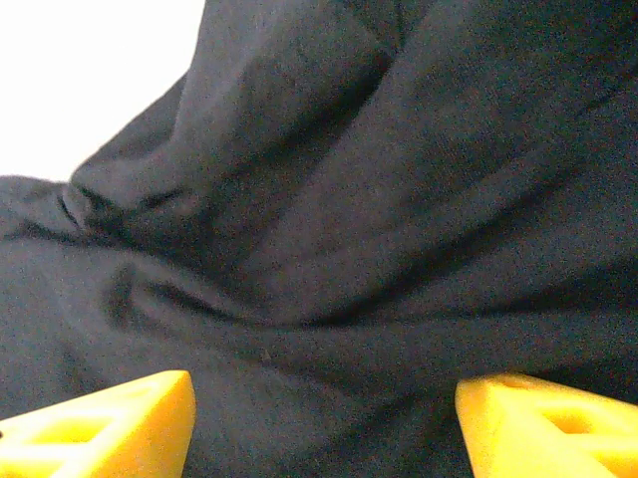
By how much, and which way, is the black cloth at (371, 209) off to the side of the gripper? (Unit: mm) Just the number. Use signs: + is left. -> -12
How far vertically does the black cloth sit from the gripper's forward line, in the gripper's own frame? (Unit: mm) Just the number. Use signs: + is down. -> -36
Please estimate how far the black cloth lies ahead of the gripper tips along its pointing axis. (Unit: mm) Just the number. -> 25
